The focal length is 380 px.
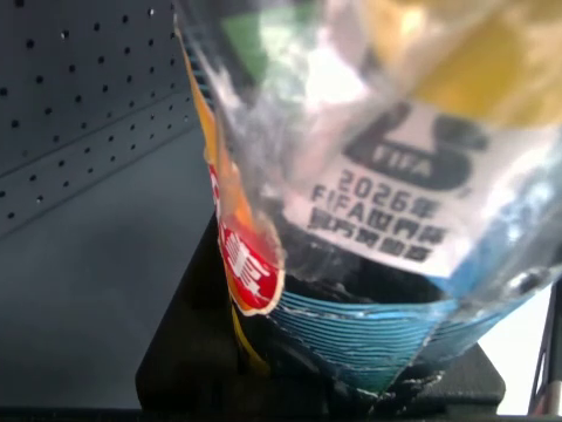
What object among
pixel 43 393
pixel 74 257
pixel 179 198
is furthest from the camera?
pixel 179 198

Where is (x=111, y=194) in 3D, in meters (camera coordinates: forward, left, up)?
(0.343, 0.155, 0.016)

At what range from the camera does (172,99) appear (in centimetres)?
37.7

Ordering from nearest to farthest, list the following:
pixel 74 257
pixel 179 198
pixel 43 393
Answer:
1. pixel 43 393
2. pixel 74 257
3. pixel 179 198

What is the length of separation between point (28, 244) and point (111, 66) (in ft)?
0.503

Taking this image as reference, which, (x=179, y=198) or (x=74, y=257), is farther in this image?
(x=179, y=198)

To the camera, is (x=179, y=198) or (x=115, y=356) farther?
(x=179, y=198)

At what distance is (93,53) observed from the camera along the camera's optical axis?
272mm

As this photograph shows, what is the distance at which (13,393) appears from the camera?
0.225 m

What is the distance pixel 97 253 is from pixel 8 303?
6.9cm

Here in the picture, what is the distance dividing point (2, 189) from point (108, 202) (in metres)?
0.084

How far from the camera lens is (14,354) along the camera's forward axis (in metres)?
0.239

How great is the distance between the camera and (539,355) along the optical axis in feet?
1.727

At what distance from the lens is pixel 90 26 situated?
25.8 cm

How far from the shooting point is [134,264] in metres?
0.305

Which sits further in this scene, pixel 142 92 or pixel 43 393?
pixel 142 92

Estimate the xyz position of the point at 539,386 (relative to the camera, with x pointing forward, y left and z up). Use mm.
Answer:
(486, -322, -219)

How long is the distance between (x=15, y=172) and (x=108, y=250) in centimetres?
8.7

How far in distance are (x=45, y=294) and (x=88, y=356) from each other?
0.196 ft

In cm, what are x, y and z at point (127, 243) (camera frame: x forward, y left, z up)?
(31.6, 13.0, -2.7)

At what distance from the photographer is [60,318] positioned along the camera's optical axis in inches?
10.29

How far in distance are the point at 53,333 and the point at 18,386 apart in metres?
0.036

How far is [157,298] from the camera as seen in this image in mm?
291
